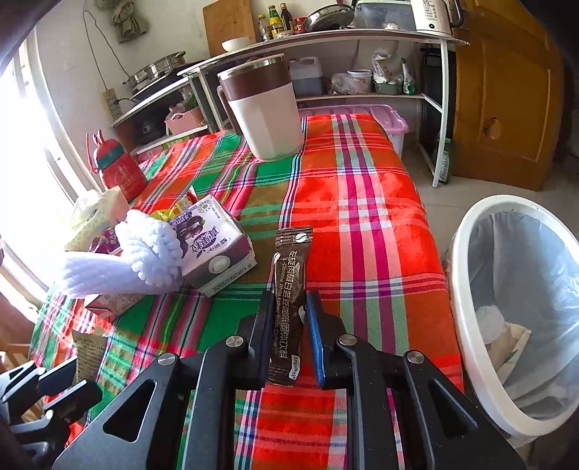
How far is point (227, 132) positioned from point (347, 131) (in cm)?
22.8

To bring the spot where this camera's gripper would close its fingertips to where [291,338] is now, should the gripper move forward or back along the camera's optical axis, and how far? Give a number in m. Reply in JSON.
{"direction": "back", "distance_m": 0.023}

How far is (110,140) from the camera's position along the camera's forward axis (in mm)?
271

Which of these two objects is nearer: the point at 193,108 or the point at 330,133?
the point at 330,133

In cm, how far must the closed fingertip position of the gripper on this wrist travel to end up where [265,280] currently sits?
3.6

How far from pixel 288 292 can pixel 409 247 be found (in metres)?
0.096

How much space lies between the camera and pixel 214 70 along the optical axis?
79.2 cm

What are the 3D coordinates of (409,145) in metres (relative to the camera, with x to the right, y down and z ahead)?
(0.730, -0.592, 1.104)

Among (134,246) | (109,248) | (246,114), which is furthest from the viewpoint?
(246,114)

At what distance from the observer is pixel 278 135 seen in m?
0.251

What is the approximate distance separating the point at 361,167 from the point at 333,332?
0.642ft

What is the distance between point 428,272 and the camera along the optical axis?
5.10 inches

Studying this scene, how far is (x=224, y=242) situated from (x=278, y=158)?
0.562 feet

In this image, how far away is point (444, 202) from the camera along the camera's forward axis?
82.2cm

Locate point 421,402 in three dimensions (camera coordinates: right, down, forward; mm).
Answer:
(39, 46, 44)

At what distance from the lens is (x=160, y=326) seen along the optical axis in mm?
151

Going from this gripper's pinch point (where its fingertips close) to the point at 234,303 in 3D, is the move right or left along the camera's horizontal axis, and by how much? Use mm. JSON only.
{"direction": "left", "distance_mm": 39}

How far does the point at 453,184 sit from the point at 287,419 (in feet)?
3.991

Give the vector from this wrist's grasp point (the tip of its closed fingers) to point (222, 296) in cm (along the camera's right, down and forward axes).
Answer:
(-5.0, 0.3, 3.0)

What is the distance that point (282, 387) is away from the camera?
108mm

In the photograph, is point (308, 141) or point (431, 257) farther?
point (308, 141)

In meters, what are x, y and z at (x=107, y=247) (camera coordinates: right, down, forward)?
(-0.200, 0.004, 0.189)

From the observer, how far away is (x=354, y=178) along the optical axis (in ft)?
0.702

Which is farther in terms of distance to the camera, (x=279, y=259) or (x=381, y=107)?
(x=381, y=107)

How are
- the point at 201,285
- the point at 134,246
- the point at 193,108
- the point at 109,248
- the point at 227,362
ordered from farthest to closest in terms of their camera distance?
the point at 193,108 > the point at 109,248 > the point at 201,285 > the point at 134,246 > the point at 227,362

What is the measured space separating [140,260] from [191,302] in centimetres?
6.2

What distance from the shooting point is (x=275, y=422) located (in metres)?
0.094
